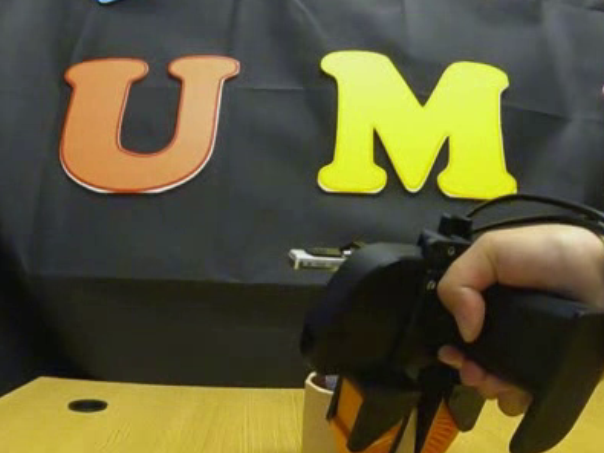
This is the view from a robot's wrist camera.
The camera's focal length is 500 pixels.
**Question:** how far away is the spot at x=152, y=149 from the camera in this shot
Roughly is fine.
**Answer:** Around 722 mm.

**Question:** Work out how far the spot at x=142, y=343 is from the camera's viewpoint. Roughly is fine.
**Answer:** Around 673 mm.

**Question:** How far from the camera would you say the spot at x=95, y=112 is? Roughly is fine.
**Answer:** Around 720 mm.

